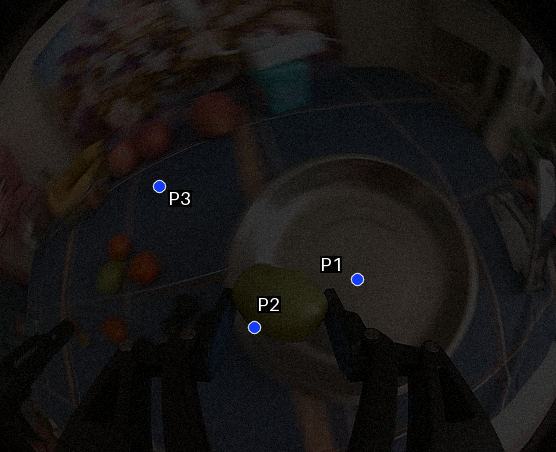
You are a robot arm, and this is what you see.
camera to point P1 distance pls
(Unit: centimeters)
18.9 cm

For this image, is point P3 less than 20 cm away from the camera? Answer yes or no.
No

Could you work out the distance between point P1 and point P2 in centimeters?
12.4 cm

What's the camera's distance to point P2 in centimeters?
10.0 cm

